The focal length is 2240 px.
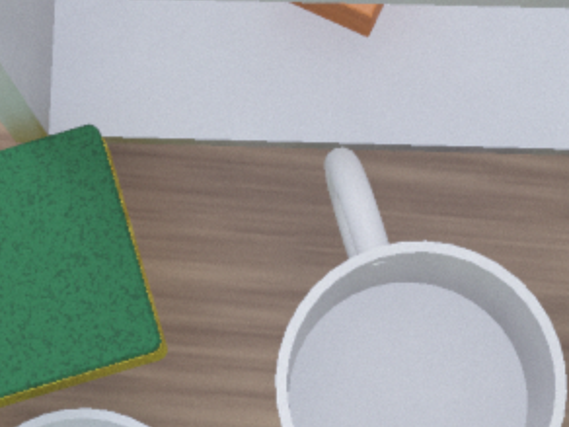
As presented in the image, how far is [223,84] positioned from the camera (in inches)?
28.64

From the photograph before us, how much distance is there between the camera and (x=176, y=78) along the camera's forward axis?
2.388 ft

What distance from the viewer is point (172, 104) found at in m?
0.73

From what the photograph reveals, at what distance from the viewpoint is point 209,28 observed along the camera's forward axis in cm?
73.0

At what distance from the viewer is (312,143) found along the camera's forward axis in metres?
0.73

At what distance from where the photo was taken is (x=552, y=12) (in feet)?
2.39

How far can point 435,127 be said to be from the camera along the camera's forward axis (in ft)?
2.38
